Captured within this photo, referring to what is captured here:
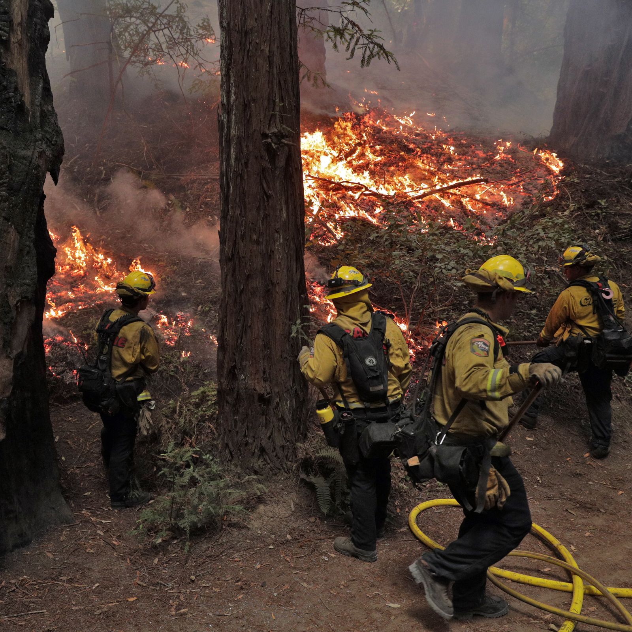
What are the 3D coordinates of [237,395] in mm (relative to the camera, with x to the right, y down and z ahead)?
(-767, 778, 5223)

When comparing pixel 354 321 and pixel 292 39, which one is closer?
pixel 354 321

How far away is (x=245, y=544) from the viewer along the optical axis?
4551 mm

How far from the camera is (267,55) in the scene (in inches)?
198

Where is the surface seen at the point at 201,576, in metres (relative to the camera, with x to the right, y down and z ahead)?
(-0.90, 2.04, 4.17)

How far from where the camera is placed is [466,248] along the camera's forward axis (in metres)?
7.46

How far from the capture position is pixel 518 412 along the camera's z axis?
11.4 ft

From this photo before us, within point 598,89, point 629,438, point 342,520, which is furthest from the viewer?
point 598,89

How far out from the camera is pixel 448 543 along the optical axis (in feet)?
15.7

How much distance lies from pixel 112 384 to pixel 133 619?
2.26 metres

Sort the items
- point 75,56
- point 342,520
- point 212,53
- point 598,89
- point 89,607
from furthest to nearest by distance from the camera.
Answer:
point 212,53 > point 75,56 > point 598,89 > point 342,520 > point 89,607

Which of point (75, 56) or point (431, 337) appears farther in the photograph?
point (75, 56)

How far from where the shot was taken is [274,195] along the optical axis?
510 centimetres

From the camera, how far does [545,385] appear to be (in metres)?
3.05

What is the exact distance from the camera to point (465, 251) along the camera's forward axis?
7.37m

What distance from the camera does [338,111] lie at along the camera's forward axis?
13.8 m

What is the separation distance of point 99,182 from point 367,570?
32.5 feet

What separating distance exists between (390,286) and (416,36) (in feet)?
87.2

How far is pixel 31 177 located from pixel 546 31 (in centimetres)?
4076

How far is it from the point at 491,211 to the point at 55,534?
8853mm

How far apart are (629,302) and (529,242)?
2133 mm

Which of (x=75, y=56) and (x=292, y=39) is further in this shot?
(x=75, y=56)

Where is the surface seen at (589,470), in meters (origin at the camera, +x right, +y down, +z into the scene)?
(3.26, 1.84, 6.34)
